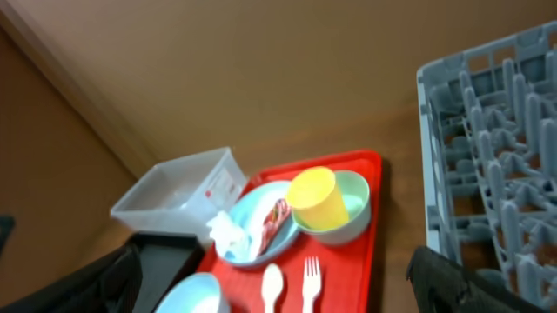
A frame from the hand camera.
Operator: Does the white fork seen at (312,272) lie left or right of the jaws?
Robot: Right.
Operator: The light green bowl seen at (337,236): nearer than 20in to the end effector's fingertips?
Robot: Yes.
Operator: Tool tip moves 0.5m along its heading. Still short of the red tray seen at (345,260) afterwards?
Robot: No.
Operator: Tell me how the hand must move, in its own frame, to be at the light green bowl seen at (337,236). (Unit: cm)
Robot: 7.9cm right, 17.7cm down and 22.0cm forward.
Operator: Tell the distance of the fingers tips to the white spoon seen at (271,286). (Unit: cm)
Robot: 32.6cm.
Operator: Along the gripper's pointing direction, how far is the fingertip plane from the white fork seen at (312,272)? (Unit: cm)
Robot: 20.8cm.
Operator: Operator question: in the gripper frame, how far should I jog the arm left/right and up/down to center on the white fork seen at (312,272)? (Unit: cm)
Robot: 4.7cm right and 22.9cm down.
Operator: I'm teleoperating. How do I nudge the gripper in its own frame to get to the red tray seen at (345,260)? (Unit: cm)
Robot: 9.1cm right, 21.0cm down and 21.1cm forward.
